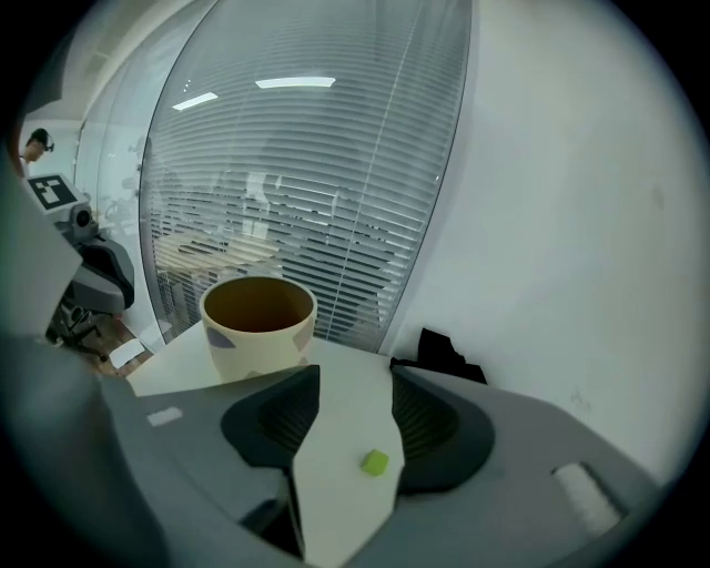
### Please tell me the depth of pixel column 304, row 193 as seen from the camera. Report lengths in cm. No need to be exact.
36 cm

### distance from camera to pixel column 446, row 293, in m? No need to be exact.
0.37 m

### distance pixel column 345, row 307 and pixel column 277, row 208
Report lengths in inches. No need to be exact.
12 in

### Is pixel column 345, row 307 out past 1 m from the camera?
No

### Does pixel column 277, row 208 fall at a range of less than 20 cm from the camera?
No

